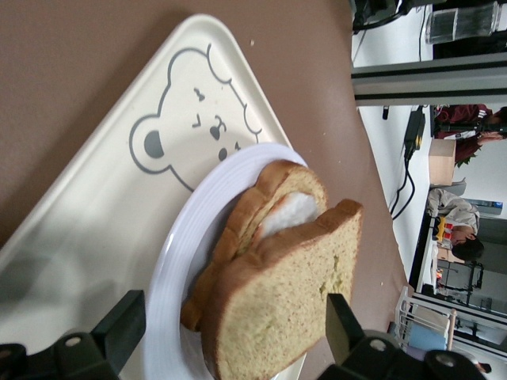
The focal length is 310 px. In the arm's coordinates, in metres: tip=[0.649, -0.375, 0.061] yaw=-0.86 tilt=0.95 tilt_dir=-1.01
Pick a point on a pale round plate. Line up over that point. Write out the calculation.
Pale round plate: pixel (170, 293)
Going straight down, the gripper lands at: (214, 300)
Error right in the image: about -0.015 m
Error up in the image: about 0.006 m
Image right, in the arm's axes = (cos(yaw), sin(yaw)) = (cos(-0.86), sin(-0.86)) = (0.652, -0.758)
Image up, in the arm's axes = (-sin(yaw), cos(yaw)) = (0.758, 0.652)
Move = error right * image right + error up * image up = -0.015 * (0.652, -0.758) + 0.006 * (0.758, 0.652) = (-0.005, 0.015) m
New position = tip + move = (0.649, -0.375) + (-0.005, 0.015) = (0.644, -0.360) m
Length of the move = sqrt((-0.005)^2 + 0.015^2) = 0.016 m
Lined up already (within 0.02 m)? 0.016 < 0.02, so yes
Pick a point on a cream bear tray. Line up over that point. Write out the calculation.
Cream bear tray: pixel (96, 222)
Going straight down, the gripper lands at: (214, 300)
Error right in the image: about -0.035 m
Error up in the image: about 0.048 m
Image right, in the arm's axes = (cos(yaw), sin(yaw)) = (cos(-0.86), sin(-0.86)) = (0.652, -0.758)
Image up, in the arm's axes = (-sin(yaw), cos(yaw)) = (0.758, 0.652)
Move = error right * image right + error up * image up = -0.035 * (0.652, -0.758) + 0.048 * (0.758, 0.652) = (0.014, 0.058) m
New position = tip + move = (0.649, -0.375) + (0.014, 0.058) = (0.663, -0.317) m
Length of the move = sqrt(0.014^2 + 0.058^2) = 0.060 m
Lined up already (within 0.02 m)? 0.060 >= 0.02, so no
